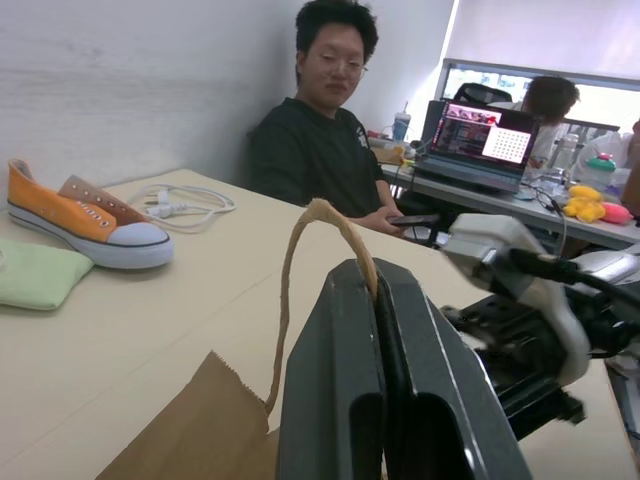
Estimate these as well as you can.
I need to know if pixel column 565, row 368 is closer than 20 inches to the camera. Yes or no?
yes
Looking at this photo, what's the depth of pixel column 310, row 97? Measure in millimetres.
about 1050 millimetres
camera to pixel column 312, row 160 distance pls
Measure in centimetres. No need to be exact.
about 103 centimetres
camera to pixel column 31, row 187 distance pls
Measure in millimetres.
about 544 millimetres
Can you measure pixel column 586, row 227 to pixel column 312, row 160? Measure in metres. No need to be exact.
about 0.74 metres
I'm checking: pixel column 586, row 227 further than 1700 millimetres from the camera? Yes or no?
no
